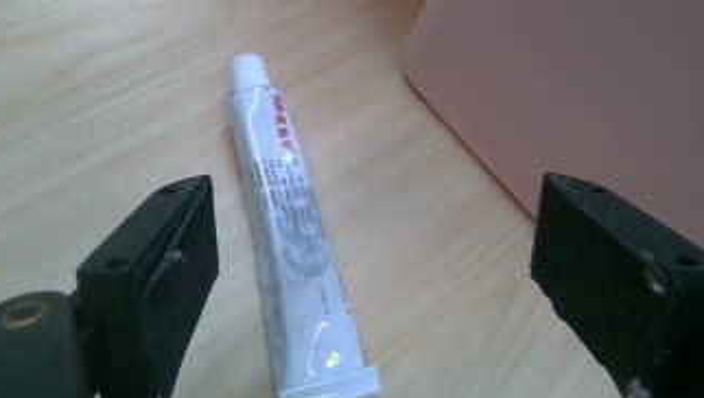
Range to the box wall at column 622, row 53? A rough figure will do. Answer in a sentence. It's 138 millimetres away.
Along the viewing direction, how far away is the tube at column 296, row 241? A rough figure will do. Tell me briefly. 152 millimetres, roughly.
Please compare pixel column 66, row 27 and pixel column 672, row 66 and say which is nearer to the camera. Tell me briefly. Pixel column 672, row 66, it seems.
